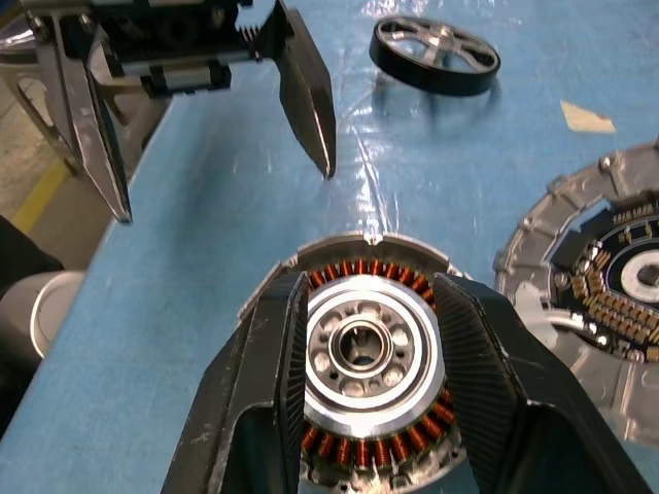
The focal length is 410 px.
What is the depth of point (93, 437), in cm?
17.1
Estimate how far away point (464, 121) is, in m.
0.260
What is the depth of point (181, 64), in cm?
16.1
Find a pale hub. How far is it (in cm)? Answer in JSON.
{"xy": [363, 346], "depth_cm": 14.7}
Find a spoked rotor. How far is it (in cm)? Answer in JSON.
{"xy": [436, 57], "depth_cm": 24.8}
